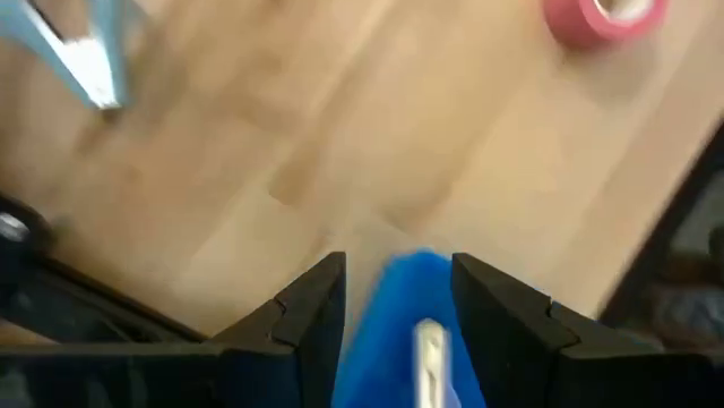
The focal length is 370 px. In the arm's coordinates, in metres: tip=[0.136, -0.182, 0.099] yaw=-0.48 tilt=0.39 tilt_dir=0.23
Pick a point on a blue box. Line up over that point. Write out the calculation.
Blue box: pixel (413, 317)
Where the gripper would land: (329, 223)
Offset right in the image ≈ 0.047 m
Offset up in the image ≈ -0.056 m
Image right, in the arm's axes = (cos(yaw), sin(yaw)) = (cos(-0.48), sin(-0.48)) = (0.887, -0.462)
Image up, in the arm's axes = (-sin(yaw), cos(yaw)) = (0.462, 0.887)
Move = offset right · image right + offset up · image up = 0.047 · (0.887, -0.462) + (-0.056) · (0.462, 0.887) = (0.016, -0.071) m
Target = tip + move = (0.136, -0.182) + (0.016, -0.071) = (0.152, -0.253) m
Length of the move = √(0.016² + (-0.071)²) = 0.073 m
Lined up before the move (within 0.02 m)? 0.073 ≥ 0.02, so no
